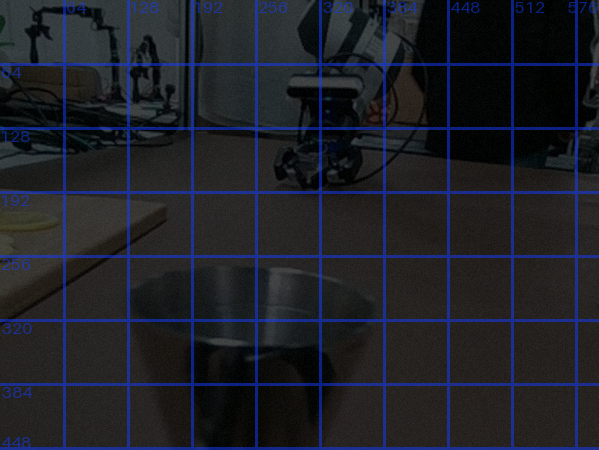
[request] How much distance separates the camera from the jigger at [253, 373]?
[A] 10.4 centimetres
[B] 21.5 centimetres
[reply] A
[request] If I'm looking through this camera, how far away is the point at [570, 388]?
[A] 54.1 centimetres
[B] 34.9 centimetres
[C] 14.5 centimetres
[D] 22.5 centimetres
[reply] B
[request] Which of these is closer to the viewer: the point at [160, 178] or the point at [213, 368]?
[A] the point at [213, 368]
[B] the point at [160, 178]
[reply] A
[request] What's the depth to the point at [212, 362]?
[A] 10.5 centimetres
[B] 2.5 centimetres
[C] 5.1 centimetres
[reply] A
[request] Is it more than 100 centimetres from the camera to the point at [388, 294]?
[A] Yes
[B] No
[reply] B
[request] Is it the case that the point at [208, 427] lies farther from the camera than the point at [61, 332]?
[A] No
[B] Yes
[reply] A
